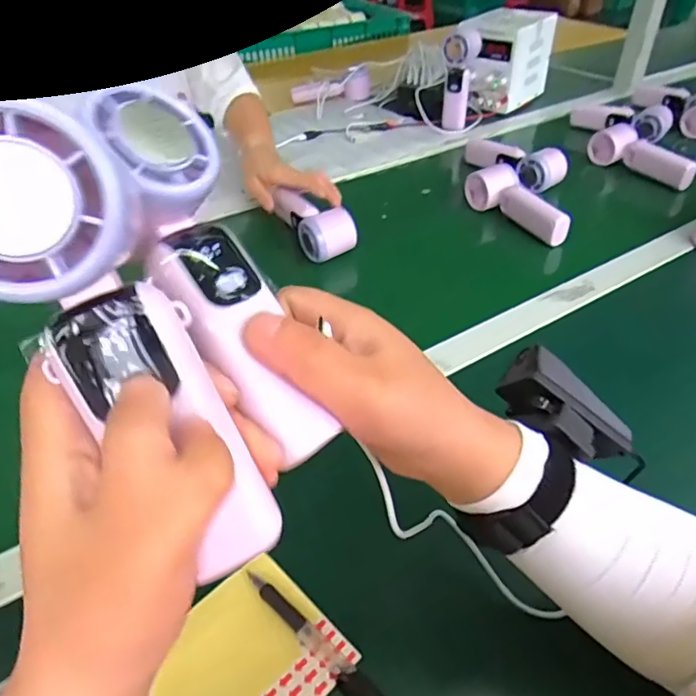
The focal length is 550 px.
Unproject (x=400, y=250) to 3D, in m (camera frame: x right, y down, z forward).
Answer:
(0.077, -0.142, 0.800)

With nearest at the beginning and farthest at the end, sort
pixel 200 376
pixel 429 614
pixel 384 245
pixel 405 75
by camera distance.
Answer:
pixel 200 376 < pixel 429 614 < pixel 384 245 < pixel 405 75

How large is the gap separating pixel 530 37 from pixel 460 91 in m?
0.20

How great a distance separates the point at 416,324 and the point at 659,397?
1.147ft

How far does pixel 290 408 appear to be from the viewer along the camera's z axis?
22.5cm

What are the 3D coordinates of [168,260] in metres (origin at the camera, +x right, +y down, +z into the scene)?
(-0.070, -0.034, 0.215)

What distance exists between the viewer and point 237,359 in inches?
8.62

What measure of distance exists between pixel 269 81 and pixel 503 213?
898mm

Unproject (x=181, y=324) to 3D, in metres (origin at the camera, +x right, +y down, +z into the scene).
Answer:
(-0.057, -0.008, 0.189)

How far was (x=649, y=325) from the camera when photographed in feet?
1.68

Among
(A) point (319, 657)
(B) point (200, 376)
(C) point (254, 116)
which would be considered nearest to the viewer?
(B) point (200, 376)

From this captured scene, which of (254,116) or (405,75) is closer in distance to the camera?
(254,116)

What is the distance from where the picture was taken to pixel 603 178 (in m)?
0.92

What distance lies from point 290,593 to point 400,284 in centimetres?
51.7

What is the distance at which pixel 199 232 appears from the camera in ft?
0.76

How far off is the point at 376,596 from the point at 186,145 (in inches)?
14.49

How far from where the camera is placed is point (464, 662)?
1.369ft

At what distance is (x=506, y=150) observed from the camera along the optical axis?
0.86 meters

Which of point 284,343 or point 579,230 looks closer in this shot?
point 284,343

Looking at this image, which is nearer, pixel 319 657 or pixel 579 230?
pixel 319 657

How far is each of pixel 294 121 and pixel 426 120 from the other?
0.26 meters

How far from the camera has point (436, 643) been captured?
42.6cm

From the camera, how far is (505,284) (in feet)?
2.45
